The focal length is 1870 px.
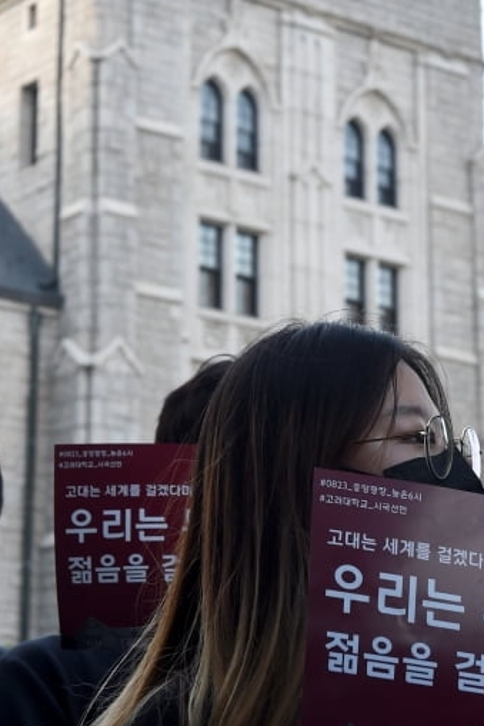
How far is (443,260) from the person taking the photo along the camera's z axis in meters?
33.9

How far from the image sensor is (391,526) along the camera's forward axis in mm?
2231

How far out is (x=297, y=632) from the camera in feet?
7.82

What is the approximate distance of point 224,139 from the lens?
3162 cm

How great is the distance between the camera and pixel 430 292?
3366 cm

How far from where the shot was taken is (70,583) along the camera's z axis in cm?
367

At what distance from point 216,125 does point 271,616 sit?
29.7m

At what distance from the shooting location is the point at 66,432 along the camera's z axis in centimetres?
2842

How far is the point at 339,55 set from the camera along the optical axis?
33.5 meters

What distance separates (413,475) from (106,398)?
26.1 metres

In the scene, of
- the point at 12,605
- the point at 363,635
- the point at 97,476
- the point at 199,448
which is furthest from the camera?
the point at 12,605

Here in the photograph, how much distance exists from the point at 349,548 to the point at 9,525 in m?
26.2

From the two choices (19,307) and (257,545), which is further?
(19,307)

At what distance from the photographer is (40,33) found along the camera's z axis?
103ft

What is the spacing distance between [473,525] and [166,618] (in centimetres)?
55

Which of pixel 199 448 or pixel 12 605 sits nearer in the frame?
pixel 199 448

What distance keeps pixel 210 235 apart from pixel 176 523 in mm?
27632

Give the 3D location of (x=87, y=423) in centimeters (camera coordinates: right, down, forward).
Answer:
(-232, 91, 2823)

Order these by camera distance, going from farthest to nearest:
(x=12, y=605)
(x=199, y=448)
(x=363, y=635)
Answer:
1. (x=12, y=605)
2. (x=199, y=448)
3. (x=363, y=635)

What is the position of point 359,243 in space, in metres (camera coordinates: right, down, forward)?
(2.06, -2.10, 32.89)

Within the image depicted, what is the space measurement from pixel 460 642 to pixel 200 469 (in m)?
0.53

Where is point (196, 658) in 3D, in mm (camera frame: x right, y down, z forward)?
(-61, 395, 2507)

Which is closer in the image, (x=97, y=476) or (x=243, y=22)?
(x=97, y=476)
